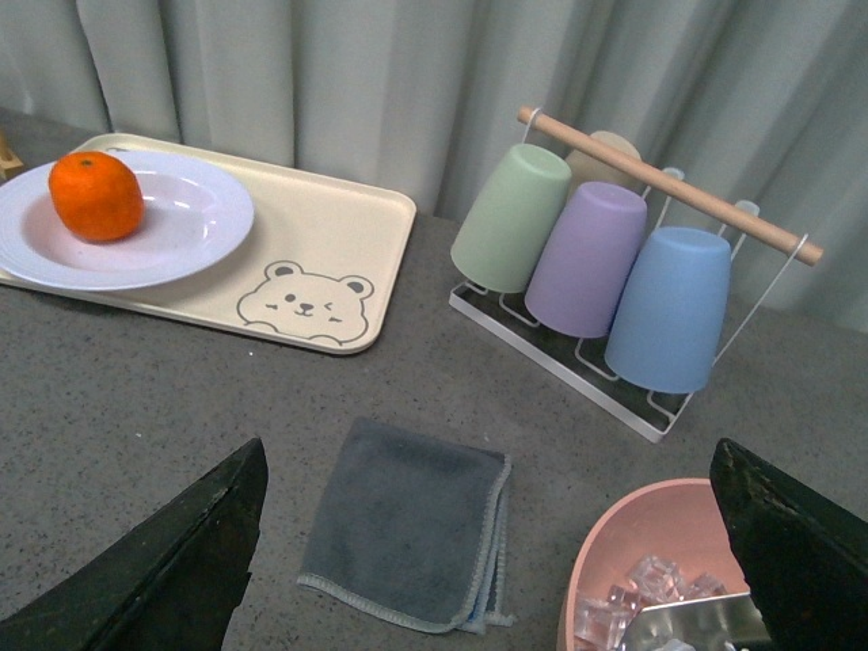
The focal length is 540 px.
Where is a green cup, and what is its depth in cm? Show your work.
Position in the image: (510, 220)
Edge pixels: (480, 285), (543, 148)
Size in the image = √((543 − 480)² + (285 − 148)²) = 151 px
True size ≈ 12.1 cm
Distance = focal length × true size / size in the image = 540 × 12.1 / 151 = 43.3 cm
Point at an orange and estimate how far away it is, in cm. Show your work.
Position in the image: (95, 190)
Edge pixels: (81, 152), (110, 238)
Size in the image = √((110 − 81)² + (238 − 152)²) = 91 px
True size ≈ 7.8 cm
Distance = focal length × true size / size in the image = 540 × 7.8 / 91 = 46.3 cm
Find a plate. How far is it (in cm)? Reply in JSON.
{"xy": [197, 220], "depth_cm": 55.5}
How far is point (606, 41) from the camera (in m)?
0.54
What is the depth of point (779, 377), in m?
0.54
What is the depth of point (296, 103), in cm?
60.4
